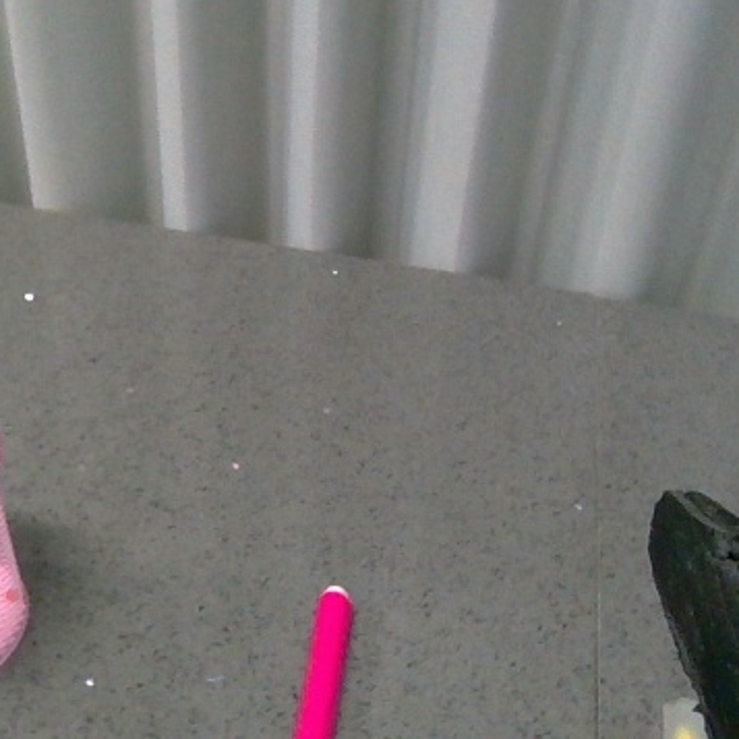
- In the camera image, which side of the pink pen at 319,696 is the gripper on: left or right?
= left
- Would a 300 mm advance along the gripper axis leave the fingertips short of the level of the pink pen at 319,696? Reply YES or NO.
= NO
